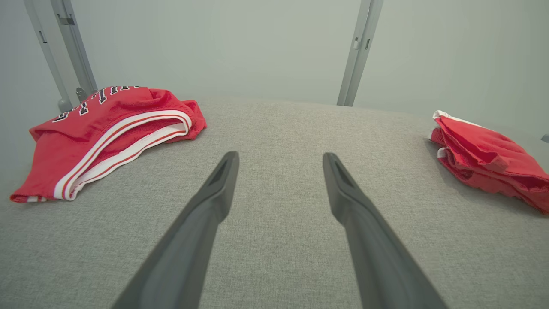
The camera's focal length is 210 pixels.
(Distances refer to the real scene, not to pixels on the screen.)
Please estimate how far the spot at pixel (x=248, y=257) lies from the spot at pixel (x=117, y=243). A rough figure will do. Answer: 0.13 m
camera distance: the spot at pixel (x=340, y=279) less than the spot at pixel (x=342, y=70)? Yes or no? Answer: yes
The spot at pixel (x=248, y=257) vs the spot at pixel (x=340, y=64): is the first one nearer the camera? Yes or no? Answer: yes
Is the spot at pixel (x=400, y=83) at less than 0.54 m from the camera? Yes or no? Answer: no
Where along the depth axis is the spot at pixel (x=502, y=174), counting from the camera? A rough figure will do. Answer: 0.24 m
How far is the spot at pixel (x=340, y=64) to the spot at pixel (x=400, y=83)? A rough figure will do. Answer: 0.26 m
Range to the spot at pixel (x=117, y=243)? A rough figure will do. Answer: 0.20 m
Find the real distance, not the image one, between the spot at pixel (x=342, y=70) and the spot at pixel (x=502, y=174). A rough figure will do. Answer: 0.62 m
